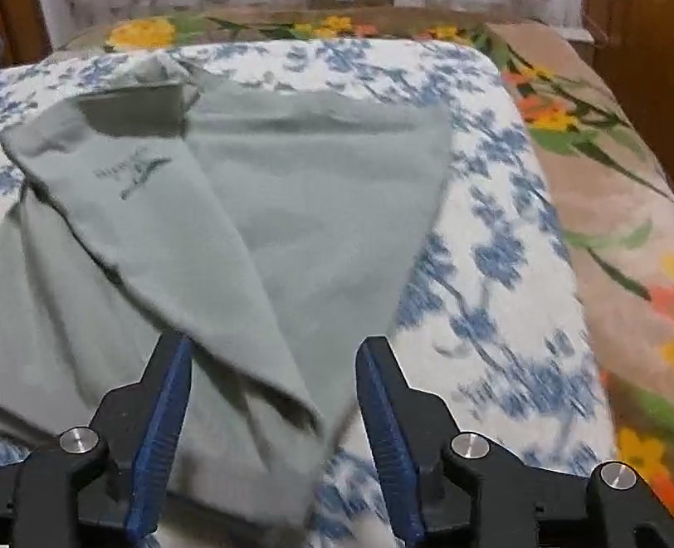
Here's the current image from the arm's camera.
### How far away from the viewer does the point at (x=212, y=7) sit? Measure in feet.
The z-distance from the camera to the point at (x=212, y=7) is 6.4ft.

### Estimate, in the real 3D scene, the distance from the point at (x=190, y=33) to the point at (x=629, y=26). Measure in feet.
The straight-line distance between the point at (x=190, y=33) and the point at (x=629, y=26) is 4.8ft.

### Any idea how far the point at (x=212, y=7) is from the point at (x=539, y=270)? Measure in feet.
The point at (x=212, y=7) and the point at (x=539, y=270) sit about 7.1ft from each other.

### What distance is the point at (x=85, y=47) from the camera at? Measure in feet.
The range from the camera to the point at (x=85, y=47) is 4.0ft.

